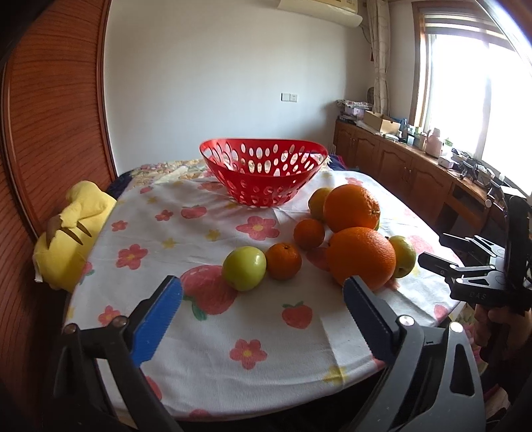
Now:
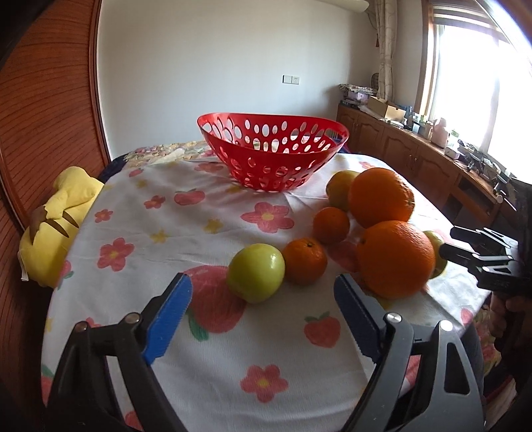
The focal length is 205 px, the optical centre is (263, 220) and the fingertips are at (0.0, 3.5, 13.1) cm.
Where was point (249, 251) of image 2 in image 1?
[238, 252]
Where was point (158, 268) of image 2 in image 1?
[168, 267]
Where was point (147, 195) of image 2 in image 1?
[157, 210]
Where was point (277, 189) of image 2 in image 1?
[267, 205]
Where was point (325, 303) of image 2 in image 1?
[300, 294]
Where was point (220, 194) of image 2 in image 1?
[220, 209]
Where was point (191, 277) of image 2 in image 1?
[195, 274]
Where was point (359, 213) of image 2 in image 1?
[331, 223]
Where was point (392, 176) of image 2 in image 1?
[358, 191]
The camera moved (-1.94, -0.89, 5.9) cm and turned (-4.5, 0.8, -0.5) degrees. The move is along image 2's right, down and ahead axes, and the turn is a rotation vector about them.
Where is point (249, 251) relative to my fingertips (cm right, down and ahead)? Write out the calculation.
Same point in image 1: (238, 252)
Lens distortion: small
With the camera's turn undone = (238, 252) rotated by (4.5, -0.8, 0.5) degrees = (235, 235)
Disparity in y = 235 - 251 = -16 px
Pixels from centre = 235 - 220 = 15 px
Depth = (focal length * move down - pixels from centre * move ahead) / disparity = (205 * (-0.89) - 15 * 5.9) / (-16) = (-182.45 - 88.5) / (-16) = -270.95 / (-16) = 16.9 cm
Right of the camera = (x - centre x) * depth / focal length = (249 - 263) * 16.9 / 205 = -1.2 cm
Down from the camera = (y - centre y) * depth / focal length = (251 - 220) * 16.9 / 205 = 2.6 cm
Offset = (right, down, depth) - fingertips = (-1.2, 2.6, 16.9) - (0.0, 3.5, 13.1) = (-1.2, -0.9, 3.8) cm
If I closed now, would that point be between the fingertips? no
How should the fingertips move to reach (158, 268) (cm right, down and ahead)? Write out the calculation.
Same point in image 1: (168, 267)
Lens distortion: noticeable, but triangulation still works here
With the camera's turn undone = (168, 267) rotated by (4.5, -0.8, 0.5) degrees = (166, 250)
Disparity in y = 250 - 268 = -18 px
Pixels from centre = 250 - 220 = 30 px
Depth = (focal length * move down - pixels from centre * move ahead) / disparity = (205 * (-0.89) - 30 * 5.9) / (-18) = (-182.45 - 177) / (-18) = -359.45 / (-18) = 20.0 cm
Right of the camera ~ -11.7 cm
Down from the camera ~ 5.3 cm
Offset = (right, down, depth) - fingertips = (-11.7, 5.3, 20.0) - (0.0, 3.5, 13.1) = (-11.7, 1.8, 6.9) cm
If I closed now, would that point be between the fingertips? no
